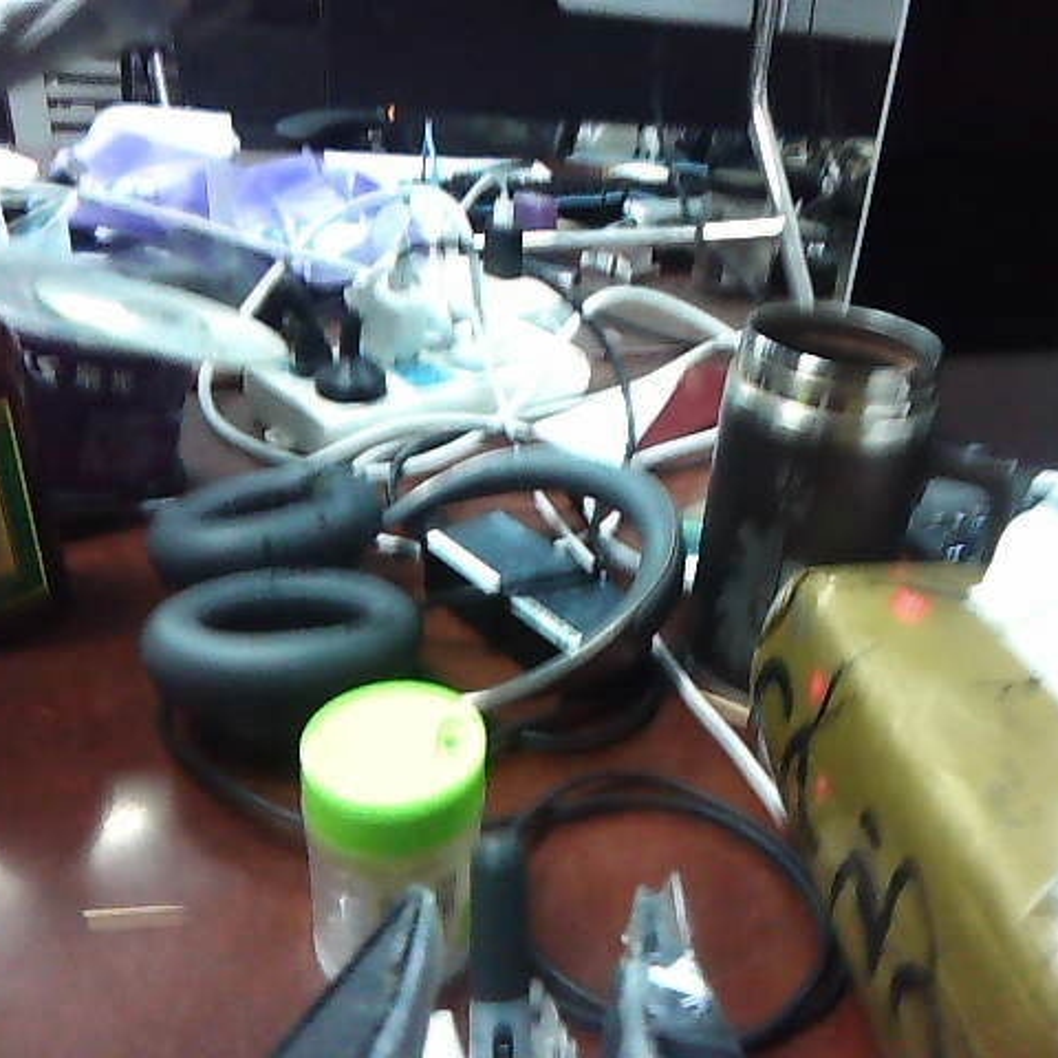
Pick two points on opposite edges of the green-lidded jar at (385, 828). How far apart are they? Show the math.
Actual size ≈ 4.8 cm
Endpoints: (302, 826), (478, 832)
Apparent size = √((478 − 302)² + (832 − 826)²) = 176 px
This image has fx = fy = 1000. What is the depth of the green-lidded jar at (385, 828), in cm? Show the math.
Depth = focal length × actual size ÷ apparent size = 1000 × 4.8 ÷ 176 = 27.3 cm
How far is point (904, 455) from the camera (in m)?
0.373
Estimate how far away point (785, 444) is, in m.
0.375
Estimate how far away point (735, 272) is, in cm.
92.7
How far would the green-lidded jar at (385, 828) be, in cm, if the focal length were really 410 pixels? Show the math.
Depth = focal length × actual size ÷ apparent size = 410 × 4.8 ÷ 176 = 11.2 cm
